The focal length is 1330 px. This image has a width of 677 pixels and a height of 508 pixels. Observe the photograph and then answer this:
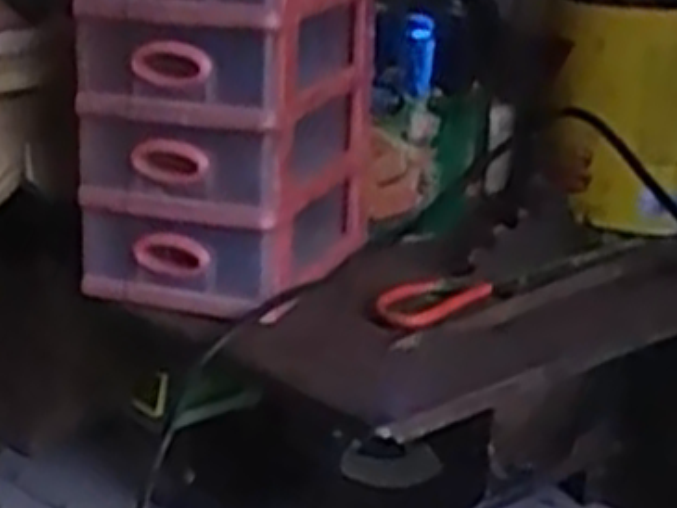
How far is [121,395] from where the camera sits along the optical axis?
0.987m

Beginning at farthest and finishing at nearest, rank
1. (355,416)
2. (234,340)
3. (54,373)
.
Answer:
(54,373)
(234,340)
(355,416)

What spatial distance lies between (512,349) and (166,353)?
20.4cm

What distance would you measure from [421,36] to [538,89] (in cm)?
10.7

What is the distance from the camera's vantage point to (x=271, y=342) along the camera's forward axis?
29.07 inches

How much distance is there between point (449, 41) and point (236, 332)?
291 mm

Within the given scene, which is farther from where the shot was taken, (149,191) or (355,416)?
(149,191)

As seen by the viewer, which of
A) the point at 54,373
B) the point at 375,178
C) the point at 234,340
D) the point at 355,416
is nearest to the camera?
the point at 355,416

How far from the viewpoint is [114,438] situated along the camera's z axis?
98.6 centimetres

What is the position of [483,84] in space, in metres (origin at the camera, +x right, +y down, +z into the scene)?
(0.099, -0.116, 0.931)

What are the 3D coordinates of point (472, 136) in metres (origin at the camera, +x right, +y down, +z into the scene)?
(0.087, -0.078, 0.893)

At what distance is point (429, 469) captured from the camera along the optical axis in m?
0.766

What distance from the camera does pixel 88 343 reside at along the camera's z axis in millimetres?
992

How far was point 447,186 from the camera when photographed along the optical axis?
91.2 cm

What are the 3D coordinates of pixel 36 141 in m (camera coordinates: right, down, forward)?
(-0.186, -0.069, 0.809)

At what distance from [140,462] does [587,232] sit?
360 mm

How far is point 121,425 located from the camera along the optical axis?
982mm

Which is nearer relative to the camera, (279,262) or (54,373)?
(279,262)

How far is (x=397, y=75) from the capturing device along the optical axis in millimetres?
862

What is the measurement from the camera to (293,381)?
693 mm

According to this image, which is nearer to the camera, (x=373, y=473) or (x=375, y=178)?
(x=373, y=473)

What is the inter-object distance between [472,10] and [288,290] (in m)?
0.275

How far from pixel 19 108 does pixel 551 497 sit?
522 millimetres
